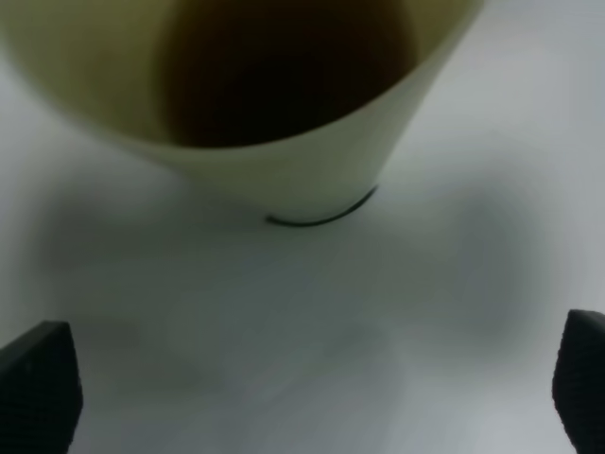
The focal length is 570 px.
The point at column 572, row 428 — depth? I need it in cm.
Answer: 10.7 centimeters
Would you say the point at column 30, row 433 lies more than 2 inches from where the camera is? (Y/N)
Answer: Y
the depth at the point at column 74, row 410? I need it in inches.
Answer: 4.1 inches
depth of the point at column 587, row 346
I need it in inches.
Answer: 4.1 inches
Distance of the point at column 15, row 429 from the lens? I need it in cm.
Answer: 8.5 centimeters
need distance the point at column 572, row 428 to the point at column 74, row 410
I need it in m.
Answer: 0.092 meters
